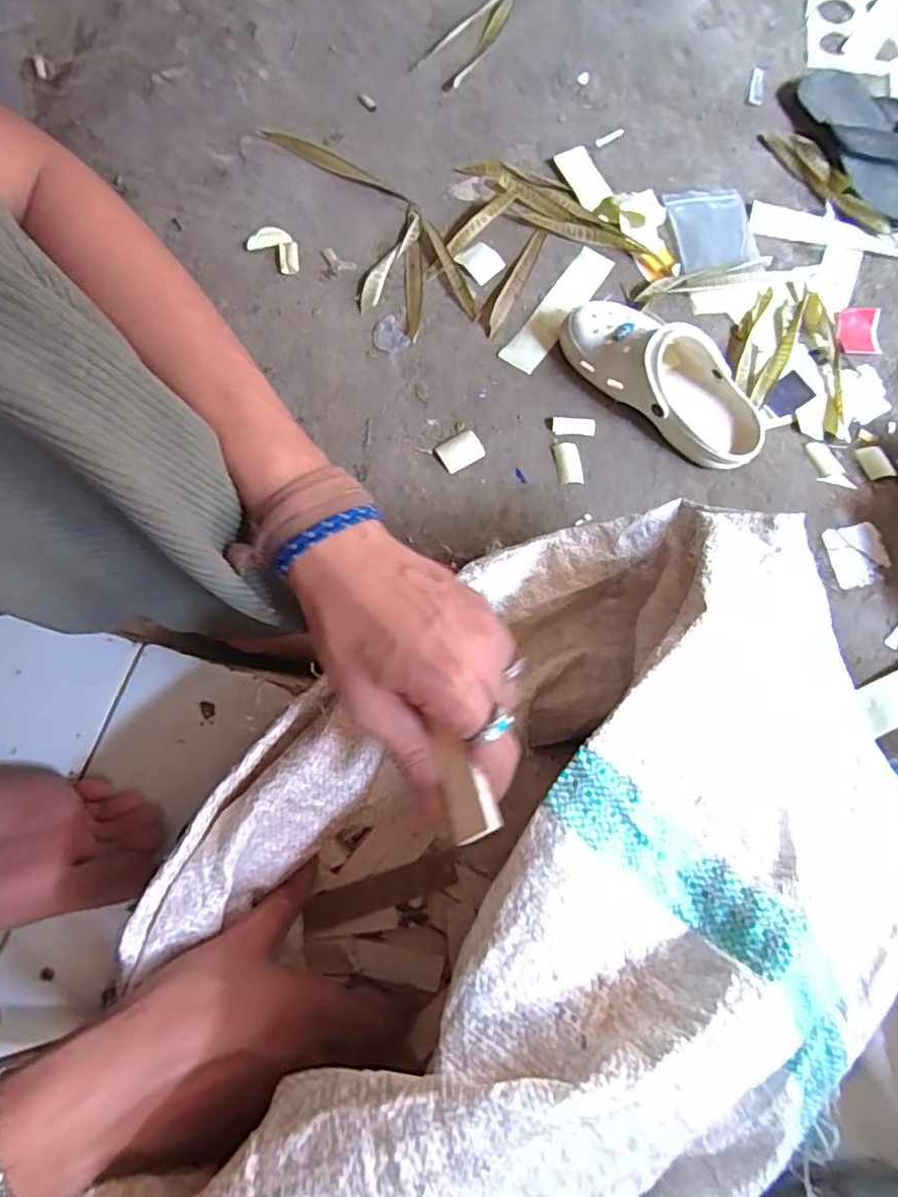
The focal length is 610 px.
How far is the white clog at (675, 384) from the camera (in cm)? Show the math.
Edge pixels: (573, 309), (757, 455)
Physical size ≈ 24.6 cm
Size in the image = √((757 - 573)² + (455 - 309)²) = 235 px
Distance from the camera = focal length · physical size / size in the image = 610 · 24.6 / 235 = 63.9 cm
